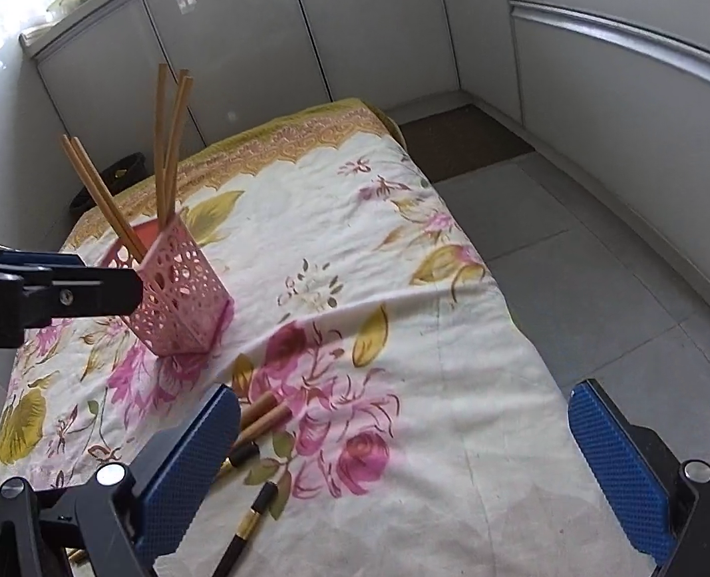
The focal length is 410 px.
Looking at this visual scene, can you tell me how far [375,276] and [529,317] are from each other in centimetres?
40.6

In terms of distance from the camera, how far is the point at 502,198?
0.86 metres

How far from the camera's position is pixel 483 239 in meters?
0.79

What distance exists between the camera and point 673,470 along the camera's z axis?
0.06 m

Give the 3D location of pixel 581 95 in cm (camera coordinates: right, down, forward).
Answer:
(40.4, -35.3, 60.2)

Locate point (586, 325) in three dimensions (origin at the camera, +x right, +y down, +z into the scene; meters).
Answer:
(0.369, 0.063, 0.582)

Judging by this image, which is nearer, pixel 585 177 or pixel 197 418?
pixel 197 418

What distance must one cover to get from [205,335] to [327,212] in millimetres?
181

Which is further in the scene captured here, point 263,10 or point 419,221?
point 263,10

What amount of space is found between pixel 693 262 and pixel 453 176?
2.061 ft

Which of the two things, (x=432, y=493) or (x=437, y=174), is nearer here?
(x=432, y=493)

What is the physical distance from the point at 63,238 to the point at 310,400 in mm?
1007

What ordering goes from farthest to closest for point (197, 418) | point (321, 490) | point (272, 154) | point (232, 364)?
1. point (272, 154)
2. point (232, 364)
3. point (321, 490)
4. point (197, 418)

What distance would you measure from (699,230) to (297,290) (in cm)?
55.9

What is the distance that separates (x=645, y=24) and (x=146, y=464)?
0.66 m

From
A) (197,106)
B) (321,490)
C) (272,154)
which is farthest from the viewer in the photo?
(197,106)

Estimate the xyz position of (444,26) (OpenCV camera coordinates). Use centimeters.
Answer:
(24.6, -78.5, 102.6)

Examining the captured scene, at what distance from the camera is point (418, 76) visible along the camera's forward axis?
113.6 cm

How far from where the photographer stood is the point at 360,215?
0.41 meters

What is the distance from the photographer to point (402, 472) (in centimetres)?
21.4

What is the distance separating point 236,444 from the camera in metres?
0.26

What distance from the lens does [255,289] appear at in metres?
0.38

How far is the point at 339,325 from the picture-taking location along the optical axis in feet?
1.00
